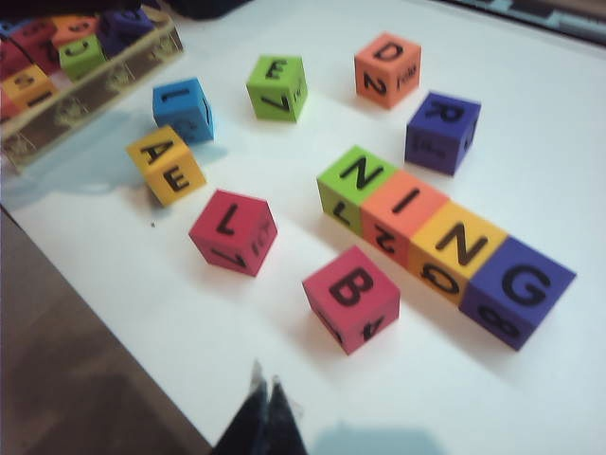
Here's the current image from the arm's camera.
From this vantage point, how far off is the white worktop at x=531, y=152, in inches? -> 16.4 in
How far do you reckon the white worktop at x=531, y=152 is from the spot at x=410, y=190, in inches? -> 6.1 in
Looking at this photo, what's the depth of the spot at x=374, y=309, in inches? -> 11.7 in
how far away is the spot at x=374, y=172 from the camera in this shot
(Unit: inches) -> 14.3 in
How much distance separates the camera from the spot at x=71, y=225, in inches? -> 17.7 in
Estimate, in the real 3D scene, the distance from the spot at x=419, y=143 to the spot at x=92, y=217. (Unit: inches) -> 13.4 in
